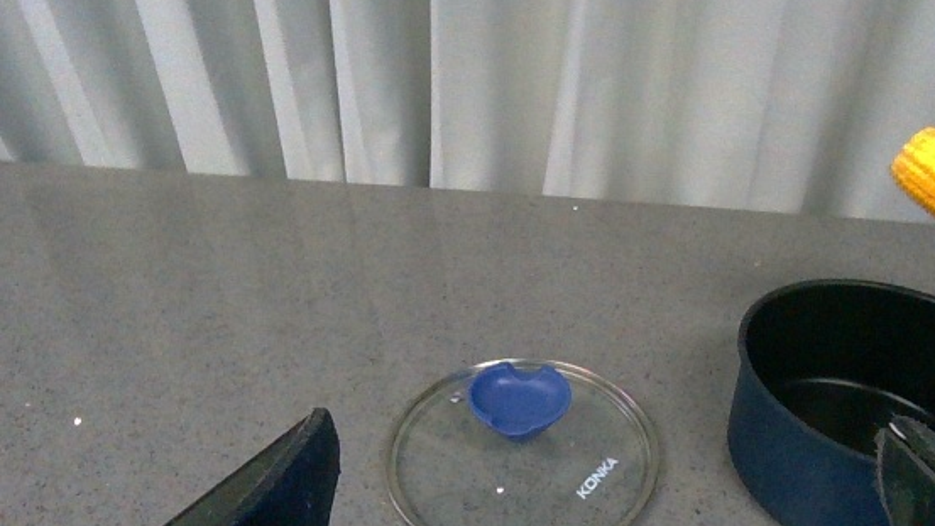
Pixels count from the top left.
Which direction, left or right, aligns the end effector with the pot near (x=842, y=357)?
right
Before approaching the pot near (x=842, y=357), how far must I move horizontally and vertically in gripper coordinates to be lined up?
right 20.2 centimeters / down 20.0 centimeters
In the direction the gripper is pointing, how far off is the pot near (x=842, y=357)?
30.5 centimeters
